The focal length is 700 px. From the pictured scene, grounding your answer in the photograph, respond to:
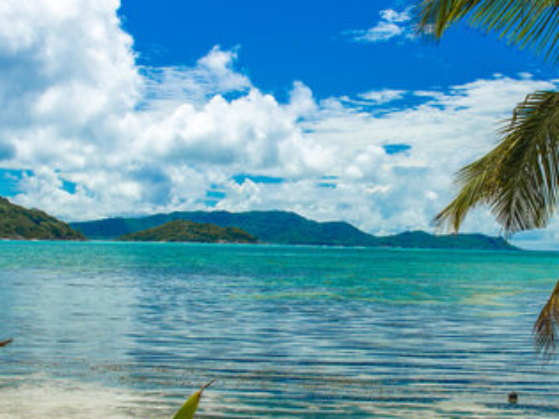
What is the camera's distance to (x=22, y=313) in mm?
30544

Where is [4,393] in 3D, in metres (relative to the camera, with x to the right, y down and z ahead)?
(-5.79, 3.95, 15.39)

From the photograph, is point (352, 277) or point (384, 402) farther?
point (352, 277)

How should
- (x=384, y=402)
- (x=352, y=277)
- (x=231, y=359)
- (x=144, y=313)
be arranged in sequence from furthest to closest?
(x=352, y=277)
(x=144, y=313)
(x=231, y=359)
(x=384, y=402)

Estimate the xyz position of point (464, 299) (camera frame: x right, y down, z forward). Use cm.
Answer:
(1174, 571, 4303)

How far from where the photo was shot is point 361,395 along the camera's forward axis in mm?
15287

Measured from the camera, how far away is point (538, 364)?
19.1 metres

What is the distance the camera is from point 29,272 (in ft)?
200

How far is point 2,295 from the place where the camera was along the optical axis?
3824 cm

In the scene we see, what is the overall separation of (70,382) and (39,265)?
6179 centimetres

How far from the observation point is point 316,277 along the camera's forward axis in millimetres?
66519

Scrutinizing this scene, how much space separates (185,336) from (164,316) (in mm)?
6329

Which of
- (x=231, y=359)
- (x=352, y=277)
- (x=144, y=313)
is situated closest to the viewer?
(x=231, y=359)

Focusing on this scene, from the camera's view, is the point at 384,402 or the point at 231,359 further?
the point at 231,359

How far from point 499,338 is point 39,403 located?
16318 millimetres

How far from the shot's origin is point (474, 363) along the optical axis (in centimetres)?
1936

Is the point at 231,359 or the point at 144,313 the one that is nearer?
the point at 231,359

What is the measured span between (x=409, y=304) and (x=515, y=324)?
359 inches

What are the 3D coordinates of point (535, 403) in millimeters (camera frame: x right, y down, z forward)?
(5547, 4217, 14451)

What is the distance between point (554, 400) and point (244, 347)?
1016 cm

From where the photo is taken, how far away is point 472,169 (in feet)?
24.4

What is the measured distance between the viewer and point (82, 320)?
2883cm

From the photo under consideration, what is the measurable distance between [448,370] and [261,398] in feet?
19.4
